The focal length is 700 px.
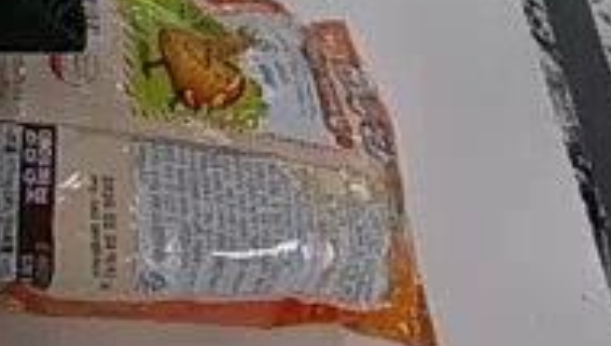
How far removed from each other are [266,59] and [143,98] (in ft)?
0.203

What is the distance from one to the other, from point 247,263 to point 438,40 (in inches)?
11.70

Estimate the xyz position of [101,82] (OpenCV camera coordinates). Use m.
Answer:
(-0.066, -0.029, 0.236)

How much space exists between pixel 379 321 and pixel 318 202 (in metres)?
0.063

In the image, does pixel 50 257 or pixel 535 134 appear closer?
pixel 50 257

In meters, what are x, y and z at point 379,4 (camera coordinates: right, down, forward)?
(0.050, -0.110, 0.474)

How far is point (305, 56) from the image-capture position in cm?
31.0

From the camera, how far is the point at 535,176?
0.490 metres

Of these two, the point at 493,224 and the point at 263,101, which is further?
the point at 493,224

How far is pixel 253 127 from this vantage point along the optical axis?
265 millimetres

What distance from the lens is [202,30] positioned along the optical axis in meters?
0.280

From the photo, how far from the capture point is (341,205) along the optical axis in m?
0.280

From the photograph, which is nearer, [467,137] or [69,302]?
[69,302]

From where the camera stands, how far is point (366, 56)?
1.448 feet

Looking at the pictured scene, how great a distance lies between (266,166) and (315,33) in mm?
103

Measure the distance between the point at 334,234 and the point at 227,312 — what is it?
0.050 meters

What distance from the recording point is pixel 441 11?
51.1 cm

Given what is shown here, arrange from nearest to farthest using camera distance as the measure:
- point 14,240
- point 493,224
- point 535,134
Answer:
1. point 14,240
2. point 493,224
3. point 535,134

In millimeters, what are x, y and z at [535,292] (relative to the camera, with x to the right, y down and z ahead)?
(146, 76, 434)

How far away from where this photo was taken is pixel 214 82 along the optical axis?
0.859 feet

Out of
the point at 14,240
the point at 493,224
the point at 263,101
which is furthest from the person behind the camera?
the point at 493,224

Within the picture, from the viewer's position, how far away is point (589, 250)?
49.0 centimetres

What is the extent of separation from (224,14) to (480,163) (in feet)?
0.745
